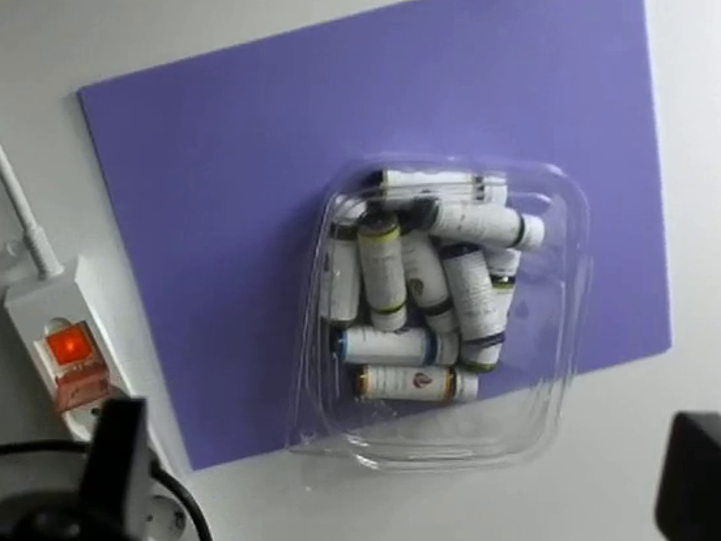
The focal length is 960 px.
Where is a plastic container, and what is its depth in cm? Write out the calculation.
Location: (396, 414)
Edge pixels: (300, 301), (580, 327)
Size in pixels = √((580 - 300)² + (327 - 301)²) = 281 px
Real size ≈ 18.1 cm
Depth = focal length · real size / size in pixels = 960 · 18.1 / 281 = 61.8 cm
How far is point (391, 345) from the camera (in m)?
0.590
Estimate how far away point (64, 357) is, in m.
0.562
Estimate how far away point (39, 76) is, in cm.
53.5
